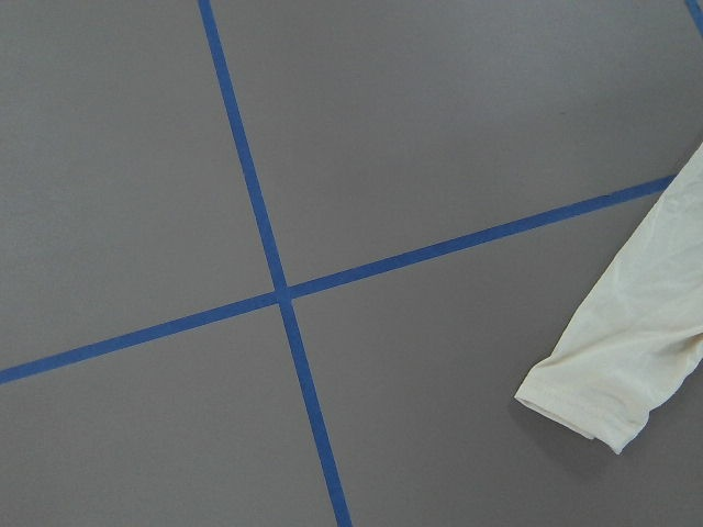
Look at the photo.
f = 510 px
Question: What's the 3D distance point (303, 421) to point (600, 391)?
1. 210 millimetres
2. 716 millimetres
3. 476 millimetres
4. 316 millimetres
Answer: 1

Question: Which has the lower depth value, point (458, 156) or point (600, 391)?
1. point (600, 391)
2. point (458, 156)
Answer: 1

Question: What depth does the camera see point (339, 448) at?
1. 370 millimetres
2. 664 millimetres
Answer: 1

